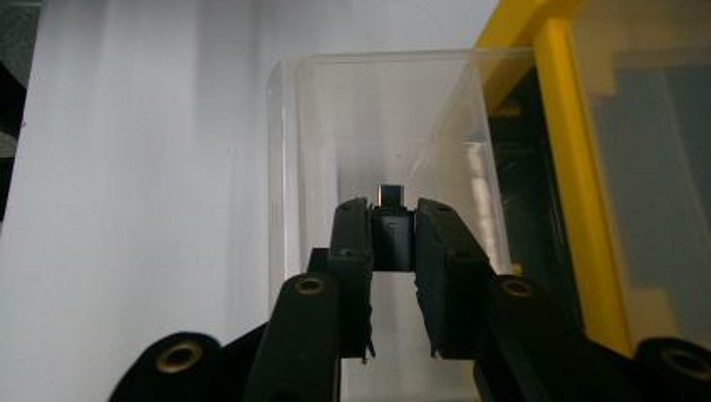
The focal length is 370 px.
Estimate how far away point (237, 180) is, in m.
0.229
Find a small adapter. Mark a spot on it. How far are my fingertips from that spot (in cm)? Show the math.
Where the fingertips would meet: at (383, 222), depth ≈ 11.2 cm
Small adapter: at (391, 228), depth ≈ 9.7 cm
Ahead = object depth - fingertip depth = 9.7 - 11.2 = -1.5 cm
Right of the fingertips ≈ 0.1 cm
Down from the fingertips ≈ 0.1 cm
Total distance = √(ahead² + right² + down²) = √((-1.5)² + 0.1² + 0.1²) = 1.5 cm
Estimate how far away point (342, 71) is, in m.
0.142
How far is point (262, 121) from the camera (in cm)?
24.0
